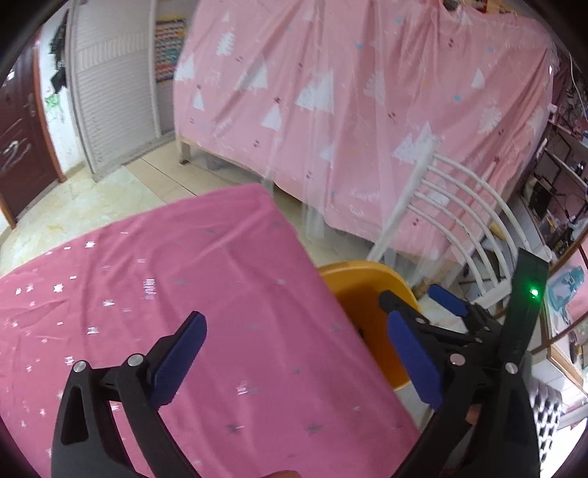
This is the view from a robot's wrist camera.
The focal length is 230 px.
Need depth of the spot at pixel (256,90) from the camera. (Unit: centimetres)

~94.7 cm

Please report the distance between the lens and the spot at pixel (388,136). (Unit: centimetres)

~82.8 cm

Along the viewing direction, how far away is the spot at pixel (321,256)? (Unit: centimetres)

~119.9 cm

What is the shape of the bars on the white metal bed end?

The bars are long, thin and curved.

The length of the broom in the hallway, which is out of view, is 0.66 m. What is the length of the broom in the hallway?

0.66 m

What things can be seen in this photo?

There is a table with a pink cloth, a yellow-orange chair or stool, a bed frame with a pink curtain, a brown door, shelves and a black gripper.

Depth-wise, how much farther is the pink tree-print curtain at (349,110) than the pink star-print tablecloth at (191,294)? (Unit: centimetres)

~60.9 cm

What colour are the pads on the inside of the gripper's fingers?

Dark blue

